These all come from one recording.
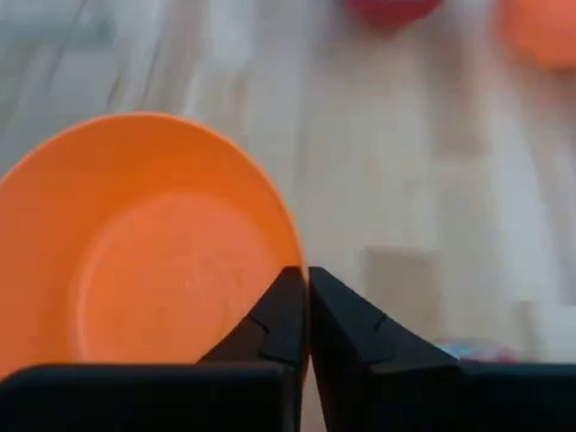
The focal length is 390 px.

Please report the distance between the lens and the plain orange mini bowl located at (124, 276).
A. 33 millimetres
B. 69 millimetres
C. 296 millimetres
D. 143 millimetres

D.

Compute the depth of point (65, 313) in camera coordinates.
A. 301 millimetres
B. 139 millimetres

B.

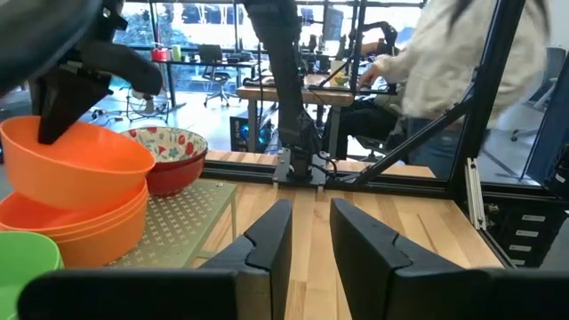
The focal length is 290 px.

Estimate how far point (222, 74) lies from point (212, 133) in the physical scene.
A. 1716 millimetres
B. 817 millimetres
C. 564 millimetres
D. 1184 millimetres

D.

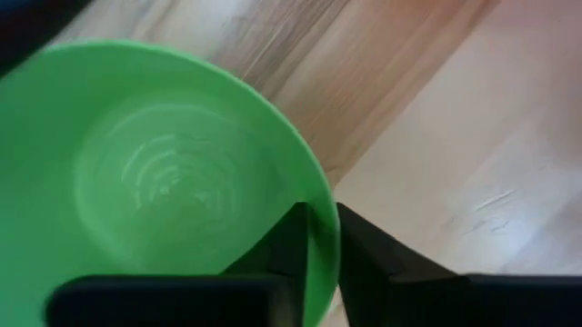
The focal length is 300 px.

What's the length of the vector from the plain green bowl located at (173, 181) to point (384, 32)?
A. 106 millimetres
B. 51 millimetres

A.

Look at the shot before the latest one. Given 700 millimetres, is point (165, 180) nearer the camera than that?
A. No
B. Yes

B.

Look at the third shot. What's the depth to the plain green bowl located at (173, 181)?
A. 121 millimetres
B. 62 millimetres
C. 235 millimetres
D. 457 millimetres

A.

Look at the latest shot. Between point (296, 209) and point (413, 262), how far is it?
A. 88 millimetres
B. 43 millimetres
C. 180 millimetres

B.

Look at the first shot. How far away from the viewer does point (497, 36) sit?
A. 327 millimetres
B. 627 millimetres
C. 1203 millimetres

A.

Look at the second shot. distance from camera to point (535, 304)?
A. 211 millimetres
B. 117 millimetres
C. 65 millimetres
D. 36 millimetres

D.

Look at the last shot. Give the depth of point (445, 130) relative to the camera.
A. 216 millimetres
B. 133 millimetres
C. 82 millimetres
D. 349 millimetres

B.

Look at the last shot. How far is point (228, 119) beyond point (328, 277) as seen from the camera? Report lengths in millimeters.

20 millimetres

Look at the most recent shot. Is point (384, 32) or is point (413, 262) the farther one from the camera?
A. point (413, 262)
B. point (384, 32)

B.

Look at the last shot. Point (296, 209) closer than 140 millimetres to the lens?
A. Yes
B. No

A.

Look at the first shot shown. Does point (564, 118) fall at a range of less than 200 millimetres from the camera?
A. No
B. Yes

A.

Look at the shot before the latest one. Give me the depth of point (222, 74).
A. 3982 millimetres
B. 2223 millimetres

A.

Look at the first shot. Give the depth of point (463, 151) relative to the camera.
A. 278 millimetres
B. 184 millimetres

A.

